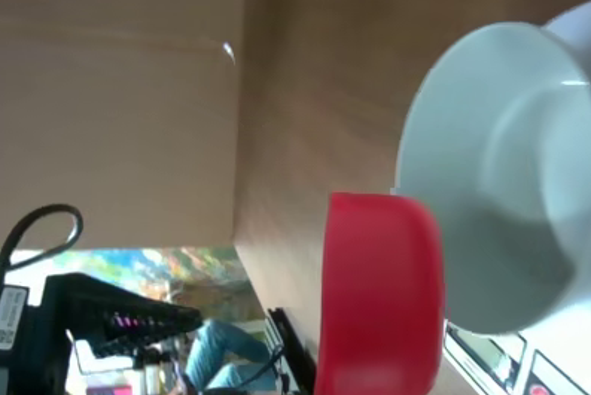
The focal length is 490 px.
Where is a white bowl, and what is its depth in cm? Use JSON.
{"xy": [505, 151], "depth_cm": 23.6}
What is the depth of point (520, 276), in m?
0.226
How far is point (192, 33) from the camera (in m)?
0.850
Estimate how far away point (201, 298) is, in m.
2.799
